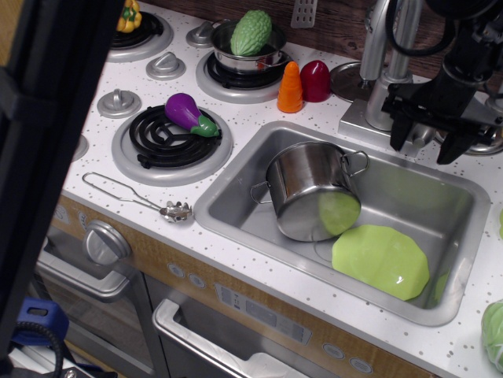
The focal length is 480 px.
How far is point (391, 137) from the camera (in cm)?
46.6
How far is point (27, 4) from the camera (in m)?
0.138
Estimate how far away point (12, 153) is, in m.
0.142
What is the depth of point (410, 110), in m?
0.435
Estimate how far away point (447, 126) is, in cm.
43.8
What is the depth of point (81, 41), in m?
0.138
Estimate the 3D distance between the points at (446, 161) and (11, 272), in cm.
40.6
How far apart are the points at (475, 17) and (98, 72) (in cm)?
33.1
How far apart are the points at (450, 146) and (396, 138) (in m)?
0.050
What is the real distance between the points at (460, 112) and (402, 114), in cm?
4.9
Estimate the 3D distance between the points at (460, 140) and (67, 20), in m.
0.385
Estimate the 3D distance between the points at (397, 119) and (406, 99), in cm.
1.9
